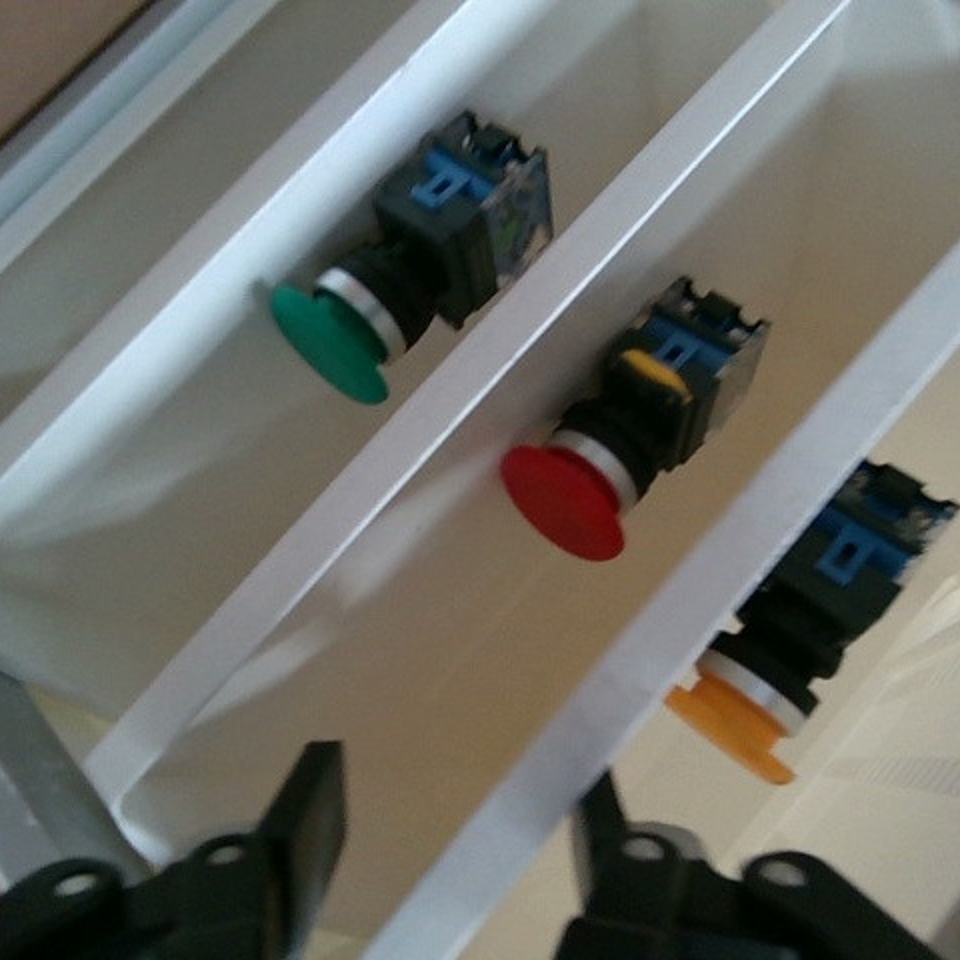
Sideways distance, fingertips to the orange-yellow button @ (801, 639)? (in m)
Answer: 0.087 m right
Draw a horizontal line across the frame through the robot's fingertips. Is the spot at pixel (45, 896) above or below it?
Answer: below
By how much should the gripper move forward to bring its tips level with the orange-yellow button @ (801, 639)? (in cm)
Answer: 3.7 cm
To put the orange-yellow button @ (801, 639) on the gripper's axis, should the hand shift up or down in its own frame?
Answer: up
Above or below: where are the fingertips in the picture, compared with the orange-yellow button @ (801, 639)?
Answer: below
